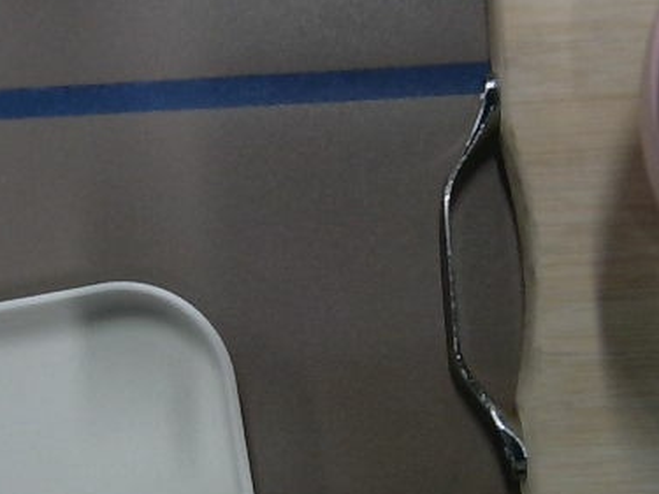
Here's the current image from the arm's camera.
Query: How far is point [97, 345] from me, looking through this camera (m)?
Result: Approximately 0.248 m
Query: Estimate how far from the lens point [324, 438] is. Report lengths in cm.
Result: Approximately 24.3 cm
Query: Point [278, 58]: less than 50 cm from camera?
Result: Yep
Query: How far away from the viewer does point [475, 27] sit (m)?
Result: Approximately 0.255 m
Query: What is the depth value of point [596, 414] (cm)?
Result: Approximately 22.6 cm
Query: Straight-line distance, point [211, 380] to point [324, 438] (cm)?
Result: Approximately 3.8 cm
